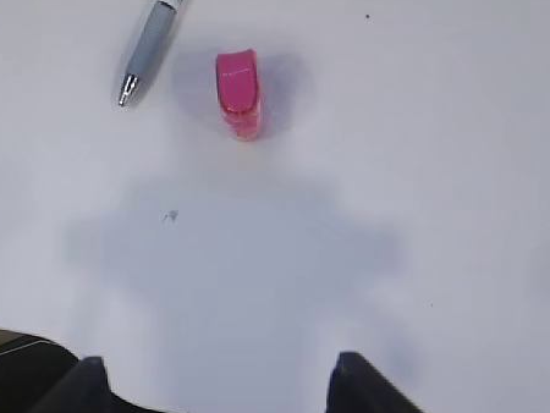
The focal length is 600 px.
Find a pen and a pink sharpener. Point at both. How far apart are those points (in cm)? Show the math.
Pen: pixel (159, 23), depth ≈ 30.6 cm
Pink sharpener: pixel (235, 67), depth ≈ 27.6 cm
Gap in the image plane ≈ 4.9 cm
Depth gap = 30.6 - 27.6 = 3.0 cm
Total distance = sqrt(gap in the image plane^2 + depth gap^2) = sqrt(4.9^2 + 3.0^2) = 5.7 cm
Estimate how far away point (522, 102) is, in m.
0.286
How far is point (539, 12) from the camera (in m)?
0.289
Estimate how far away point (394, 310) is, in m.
0.286
